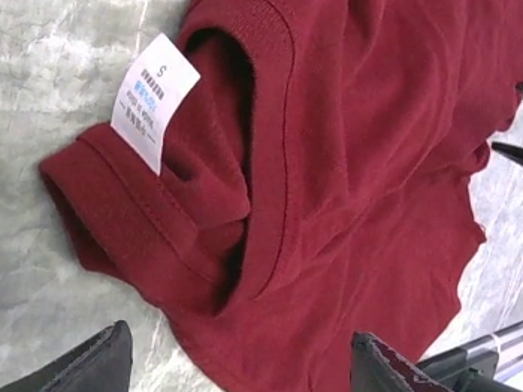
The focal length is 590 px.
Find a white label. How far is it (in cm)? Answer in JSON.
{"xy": [153, 103], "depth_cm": 16.6}
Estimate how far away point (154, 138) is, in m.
0.167
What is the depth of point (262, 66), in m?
0.186
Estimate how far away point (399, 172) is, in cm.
30.2
